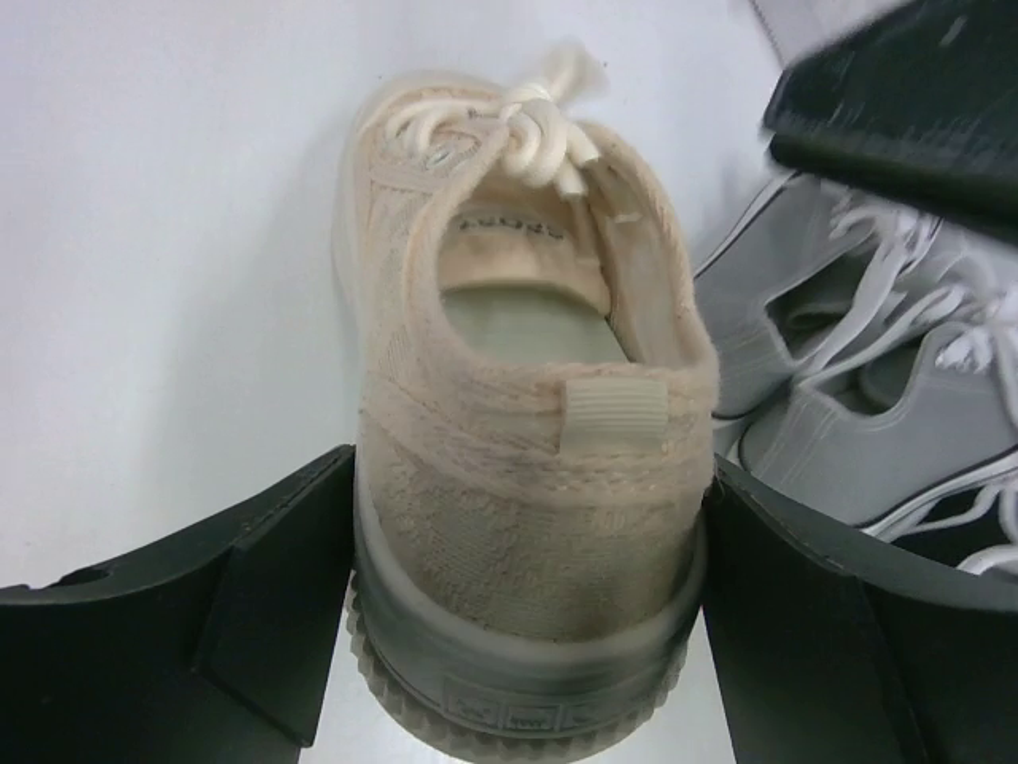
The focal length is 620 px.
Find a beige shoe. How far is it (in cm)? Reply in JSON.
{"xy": [535, 462], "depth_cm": 9.7}
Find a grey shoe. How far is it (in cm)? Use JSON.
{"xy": [780, 285], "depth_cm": 27.3}
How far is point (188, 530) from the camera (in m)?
0.094
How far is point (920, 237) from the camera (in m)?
0.268
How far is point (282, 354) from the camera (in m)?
0.233
